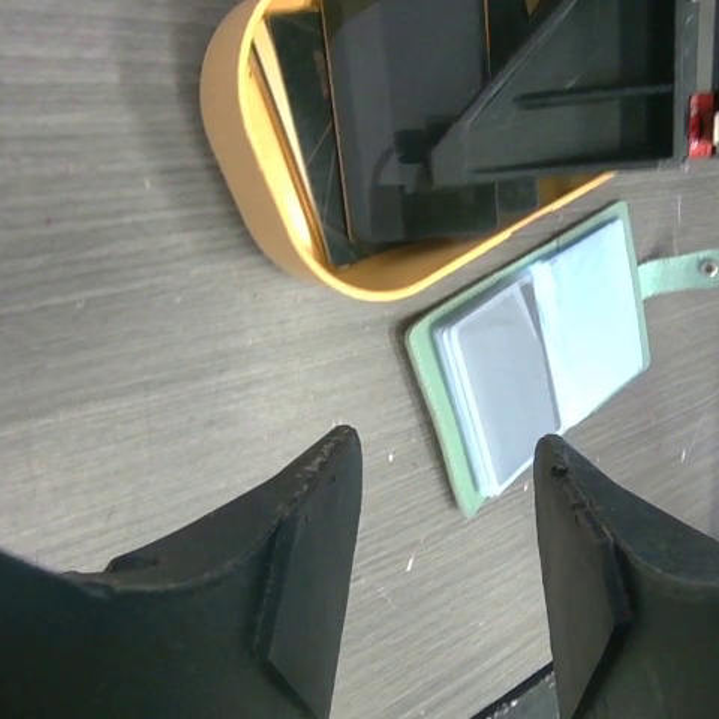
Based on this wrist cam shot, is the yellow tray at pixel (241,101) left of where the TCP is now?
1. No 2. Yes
2. Yes
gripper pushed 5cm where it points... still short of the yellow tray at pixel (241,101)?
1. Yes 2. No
1. Yes
